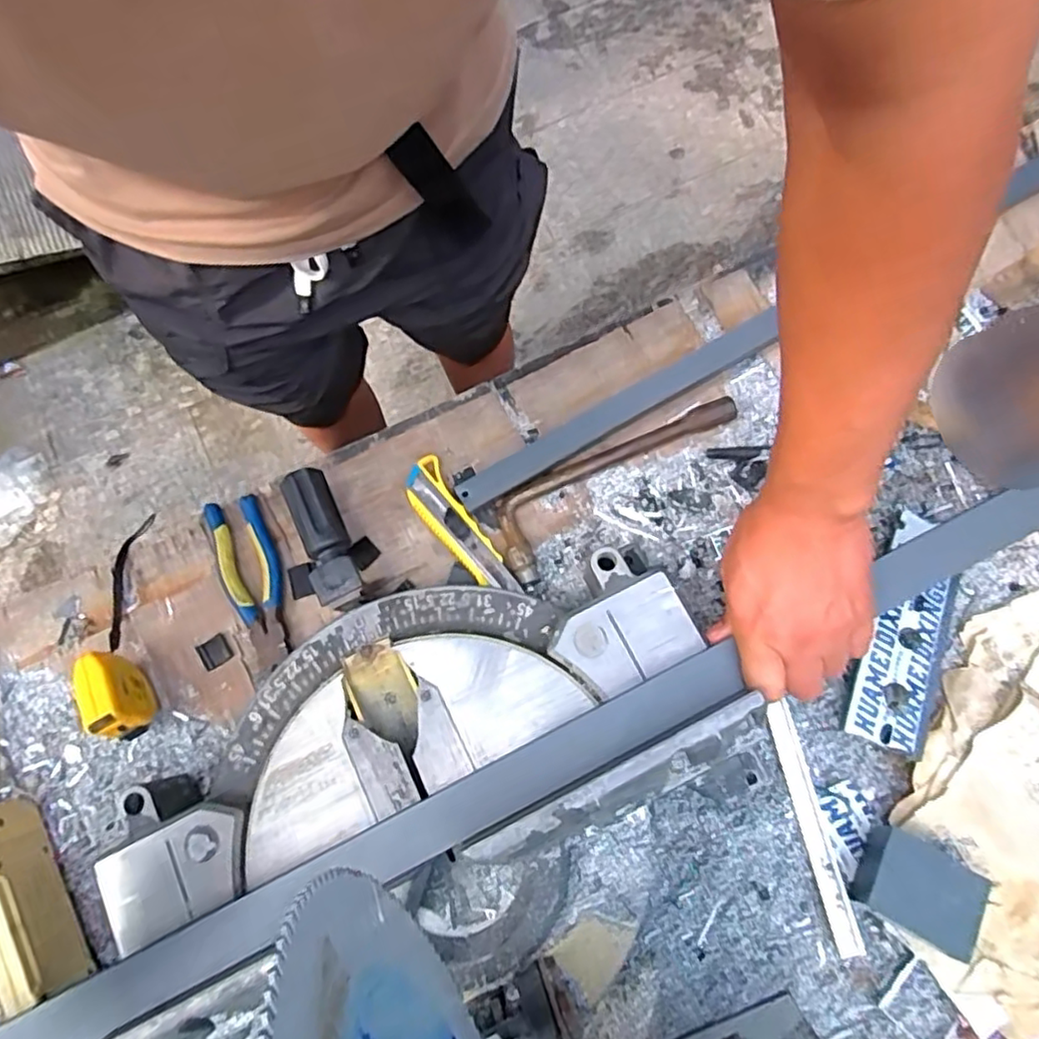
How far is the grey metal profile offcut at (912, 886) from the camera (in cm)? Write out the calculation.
Opposite edges: (861, 856), (981, 925)
Physical size parallel to the image plane ≈ 10.3 cm
Apparent size = √((981 - 861)² + (925 - 856)²) = 138 px
Focal length ≈ 670 px
Distance from the camera = focal length × physical size / apparent size = 670 × 10.3 / 138 = 50.0 cm
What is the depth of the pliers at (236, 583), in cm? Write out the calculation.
Opposite edges: (210, 503), (265, 676)
Physical size parallel to the image plane ≈ 16.3 cm
Apparent size = √((265 - 210)² + (676 - 503)²) = 182 px
Distance from the camera = focal length × physical size / apparent size = 670 × 16.3 / 182 = 60.0 cm
